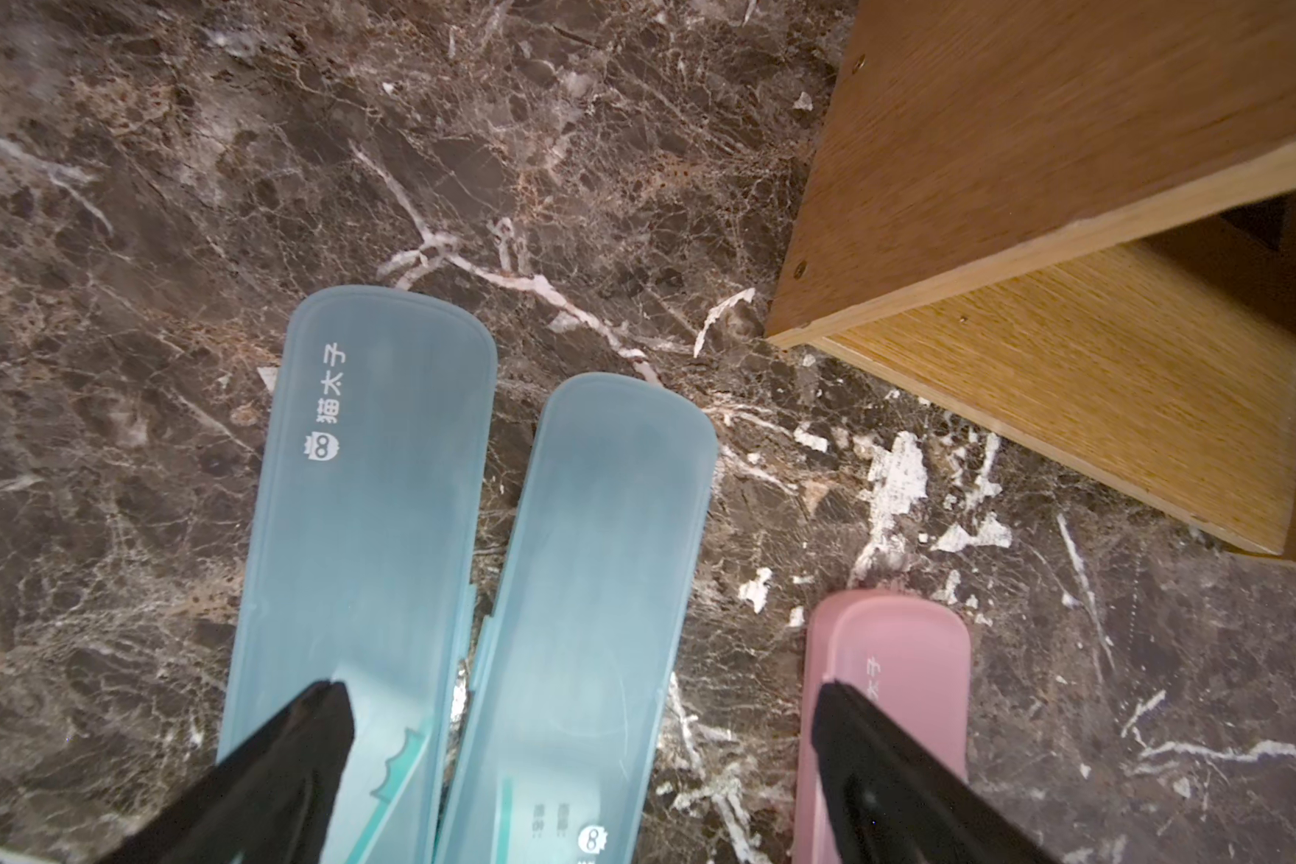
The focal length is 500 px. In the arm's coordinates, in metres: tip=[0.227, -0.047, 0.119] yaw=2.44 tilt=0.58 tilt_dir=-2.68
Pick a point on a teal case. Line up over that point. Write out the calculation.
Teal case: pixel (357, 594)
Spot straight below the gripper: (516, 587)
Gap right in the picture ≈ -0.056 m
Gap up in the picture ≈ 0.001 m
Picture right, in the arm's axes = (cos(yaw), sin(yaw)) = (cos(2.44), sin(2.44)) = (-0.764, 0.645)
Picture up, in the arm's axes = (-sin(yaw), cos(yaw)) = (-0.645, -0.764)
Move = gap right · picture right + gap up · picture up = -0.056 · (-0.764, 0.645) + 0.001 · (-0.645, -0.764) = (0.042, -0.037) m
New position = tip + move = (0.227, -0.047) + (0.042, -0.037) = (0.269, -0.084) m
Distance to move = √(0.042² + (-0.037)²) = 0.056 m
Lined up already (within 0.02 m)? 0.056 ≥ 0.02, so no
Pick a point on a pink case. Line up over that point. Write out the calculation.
Pink case: pixel (887, 643)
Spot straight below the gripper: (516, 587)
Gap right in the picture ≈ 0.160 m
Gap up in the picture ≈ -0.028 m
Picture right, in the arm's axes = (cos(yaw), sin(yaw)) = (cos(2.44), sin(2.44)) = (-0.764, 0.645)
Picture up, in the arm's axes = (-sin(yaw), cos(yaw)) = (-0.645, -0.764)
Move = gap right · picture right + gap up · picture up = 0.160 · (-0.764, 0.645) + (-0.028) · (-0.645, -0.764) = (-0.104, 0.125) m
New position = tip + move = (0.227, -0.047) + (-0.104, 0.125) = (0.123, 0.078) m
Distance to move = √((-0.104)² + 0.125²) = 0.163 m
Lined up already (within 0.02 m)? 0.163 ≥ 0.02, so no
